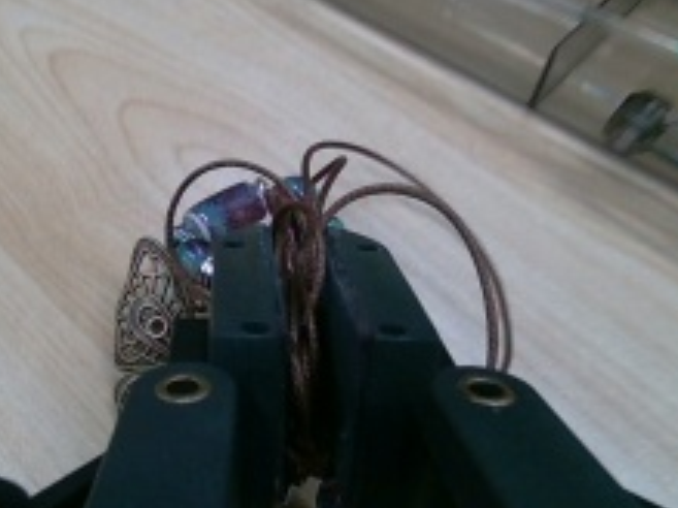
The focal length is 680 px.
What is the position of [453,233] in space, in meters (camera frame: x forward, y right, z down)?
(0.148, 0.024, -0.004)

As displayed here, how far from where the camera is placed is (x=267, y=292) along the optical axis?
0.08m

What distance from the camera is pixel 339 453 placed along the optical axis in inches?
3.25

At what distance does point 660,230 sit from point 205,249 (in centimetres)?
10.1

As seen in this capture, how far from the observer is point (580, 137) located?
0.17 m

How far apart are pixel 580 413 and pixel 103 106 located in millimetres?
125

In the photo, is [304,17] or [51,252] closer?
[51,252]

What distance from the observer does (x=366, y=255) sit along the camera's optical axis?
0.314 feet

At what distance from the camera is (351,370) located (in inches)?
3.12

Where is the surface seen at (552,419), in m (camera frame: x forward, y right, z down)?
(0.070, 0.021, 0.016)

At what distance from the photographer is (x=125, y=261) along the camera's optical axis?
136 mm

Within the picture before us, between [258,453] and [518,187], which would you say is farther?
[518,187]

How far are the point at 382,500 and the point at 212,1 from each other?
0.509 feet

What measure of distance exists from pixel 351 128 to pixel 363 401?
0.325ft

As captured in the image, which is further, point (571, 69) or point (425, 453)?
point (571, 69)

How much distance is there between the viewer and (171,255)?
10.5 centimetres

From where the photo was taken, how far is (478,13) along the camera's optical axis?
0.563ft
